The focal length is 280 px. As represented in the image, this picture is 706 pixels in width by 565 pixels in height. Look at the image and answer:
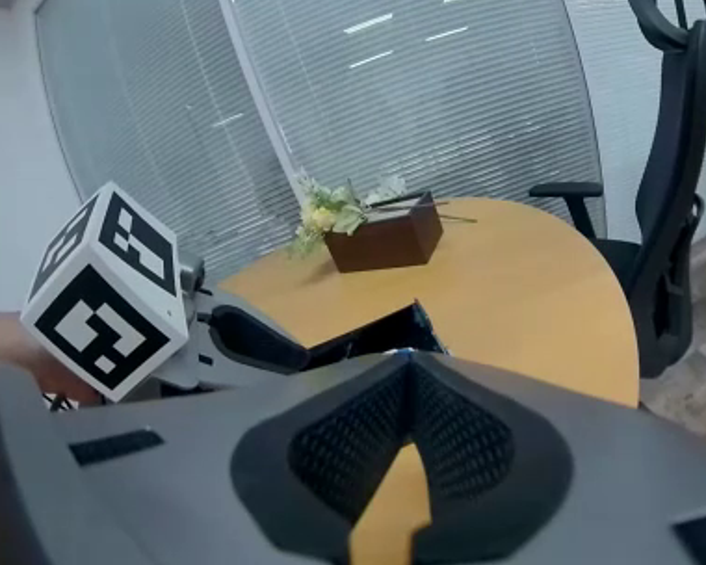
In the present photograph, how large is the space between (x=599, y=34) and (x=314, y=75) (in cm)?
100.3

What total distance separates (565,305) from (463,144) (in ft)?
2.344

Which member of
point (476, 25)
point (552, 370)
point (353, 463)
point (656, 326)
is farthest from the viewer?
point (476, 25)

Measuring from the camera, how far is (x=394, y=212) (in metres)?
0.473

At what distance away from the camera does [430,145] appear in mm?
800

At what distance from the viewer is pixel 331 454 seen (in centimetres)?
7.8

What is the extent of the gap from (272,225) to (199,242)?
0.339 metres

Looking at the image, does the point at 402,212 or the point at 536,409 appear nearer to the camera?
the point at 536,409

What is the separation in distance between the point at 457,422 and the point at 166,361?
14.8 centimetres

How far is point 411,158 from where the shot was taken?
83.3 cm

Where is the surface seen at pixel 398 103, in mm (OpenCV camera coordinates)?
(127, -555, 747)

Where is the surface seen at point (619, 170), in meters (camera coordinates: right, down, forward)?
(0.982, -0.371, 0.692)

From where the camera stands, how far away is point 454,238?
1.679 feet

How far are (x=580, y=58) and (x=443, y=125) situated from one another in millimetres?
554

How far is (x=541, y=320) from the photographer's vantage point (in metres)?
0.267

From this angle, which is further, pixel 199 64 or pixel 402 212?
pixel 199 64

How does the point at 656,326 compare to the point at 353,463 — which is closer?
the point at 353,463

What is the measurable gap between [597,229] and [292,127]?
4.006 ft

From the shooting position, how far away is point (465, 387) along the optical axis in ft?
0.270

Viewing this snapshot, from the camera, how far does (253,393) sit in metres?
0.083

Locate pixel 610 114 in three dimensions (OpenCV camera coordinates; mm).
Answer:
(890, -549, 600)

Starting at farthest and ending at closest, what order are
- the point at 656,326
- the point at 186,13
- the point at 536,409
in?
the point at 186,13
the point at 656,326
the point at 536,409

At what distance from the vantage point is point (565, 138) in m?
0.698
